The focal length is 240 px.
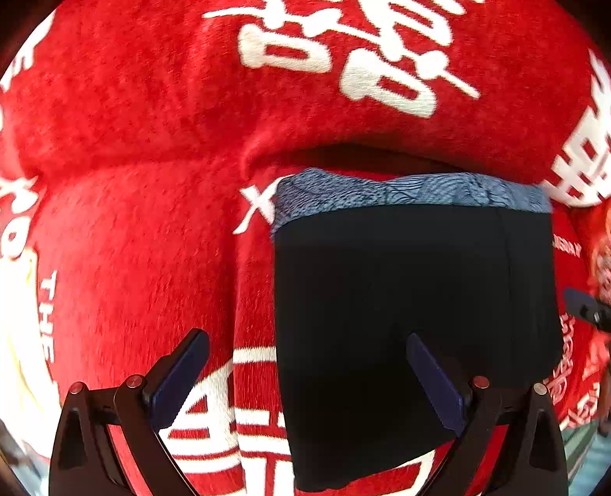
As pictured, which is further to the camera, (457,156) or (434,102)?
(457,156)

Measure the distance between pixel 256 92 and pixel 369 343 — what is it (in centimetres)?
18.7

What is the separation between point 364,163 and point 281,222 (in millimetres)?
130

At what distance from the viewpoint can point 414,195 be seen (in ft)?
0.445

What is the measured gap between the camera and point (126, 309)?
16.7 centimetres

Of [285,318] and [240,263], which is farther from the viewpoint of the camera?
[240,263]

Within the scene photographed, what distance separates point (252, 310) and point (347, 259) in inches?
4.41

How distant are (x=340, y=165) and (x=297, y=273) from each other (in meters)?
0.142

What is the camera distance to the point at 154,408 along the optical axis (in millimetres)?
54

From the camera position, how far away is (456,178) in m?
0.144

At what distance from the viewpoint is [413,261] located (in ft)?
0.421

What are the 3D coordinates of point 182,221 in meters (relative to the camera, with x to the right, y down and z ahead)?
(-0.116, -0.026, 0.205)

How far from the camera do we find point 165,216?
0.201 m

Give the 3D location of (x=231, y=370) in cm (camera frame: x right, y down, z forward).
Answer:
(-6.6, 10.9, 18.7)

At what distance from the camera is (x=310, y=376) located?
0.112 m

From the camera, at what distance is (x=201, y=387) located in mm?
168

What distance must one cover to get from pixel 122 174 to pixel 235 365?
232mm

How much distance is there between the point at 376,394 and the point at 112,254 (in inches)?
9.62

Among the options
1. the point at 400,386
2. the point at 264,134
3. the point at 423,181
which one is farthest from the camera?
the point at 264,134

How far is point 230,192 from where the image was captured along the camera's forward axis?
23.2cm

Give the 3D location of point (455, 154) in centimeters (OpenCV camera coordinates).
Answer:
(12.7, -8.1, 16.5)

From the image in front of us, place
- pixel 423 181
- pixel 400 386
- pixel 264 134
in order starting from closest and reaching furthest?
pixel 400 386 → pixel 423 181 → pixel 264 134
